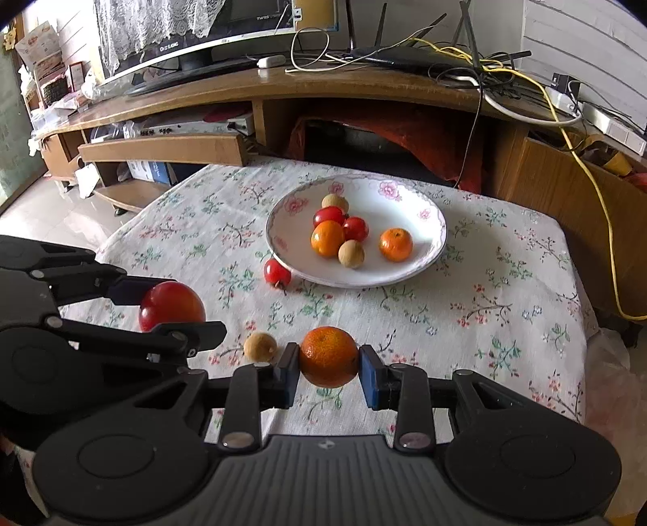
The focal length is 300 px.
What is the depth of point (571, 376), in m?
0.180
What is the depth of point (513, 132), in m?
0.364
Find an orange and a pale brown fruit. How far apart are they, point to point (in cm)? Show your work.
Orange: pixel (328, 357), depth ≈ 13.0 cm
Pale brown fruit: pixel (259, 345), depth ≈ 22.4 cm
Difference across the image ≈ 5.4 cm
Depth difference = 22.4 − 13.0 = 9.4 cm
Straight-line distance = √(difference across the image² + depth difference²) = √(5.4² + 9.4²) = 10.8 cm
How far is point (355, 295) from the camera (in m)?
0.273
